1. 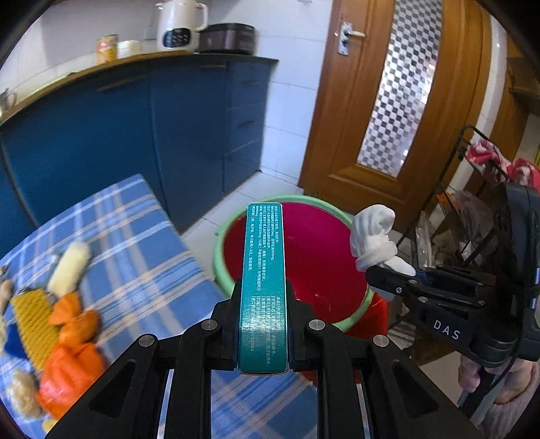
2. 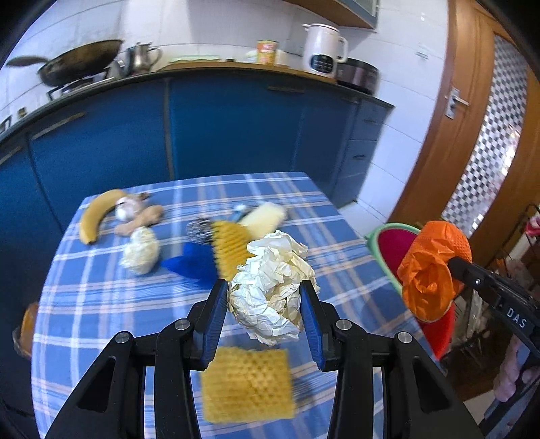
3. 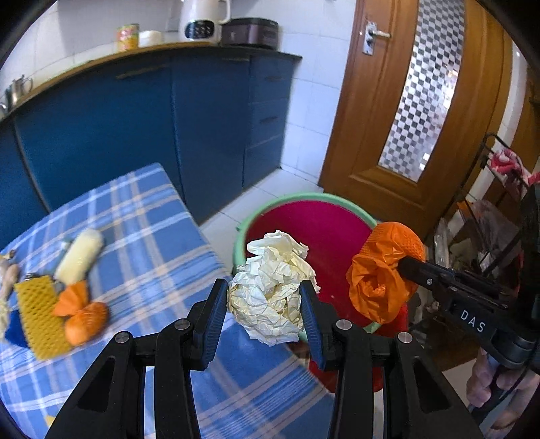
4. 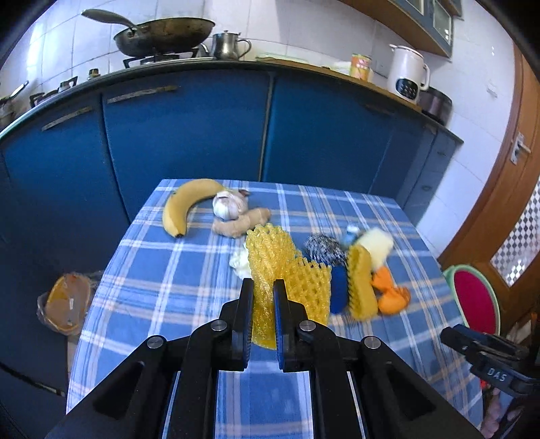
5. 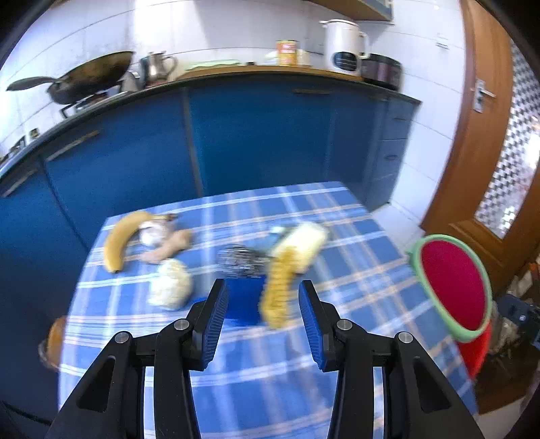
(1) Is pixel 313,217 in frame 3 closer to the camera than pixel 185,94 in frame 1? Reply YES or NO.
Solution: YES.
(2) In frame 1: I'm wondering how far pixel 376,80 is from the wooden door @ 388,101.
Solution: 11.9 centimeters.
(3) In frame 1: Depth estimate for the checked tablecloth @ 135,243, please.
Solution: 24.0 centimeters.
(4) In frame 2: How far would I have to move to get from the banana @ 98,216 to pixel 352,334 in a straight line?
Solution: 40.6 centimeters.
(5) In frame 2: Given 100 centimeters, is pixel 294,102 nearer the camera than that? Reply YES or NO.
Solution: YES.
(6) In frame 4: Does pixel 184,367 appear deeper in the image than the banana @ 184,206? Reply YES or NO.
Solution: NO.
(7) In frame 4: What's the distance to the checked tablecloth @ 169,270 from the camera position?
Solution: 24.0 centimeters.
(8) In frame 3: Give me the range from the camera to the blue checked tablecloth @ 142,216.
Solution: 25.7 centimeters.
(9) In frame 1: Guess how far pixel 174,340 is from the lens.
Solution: 6.8 centimeters.
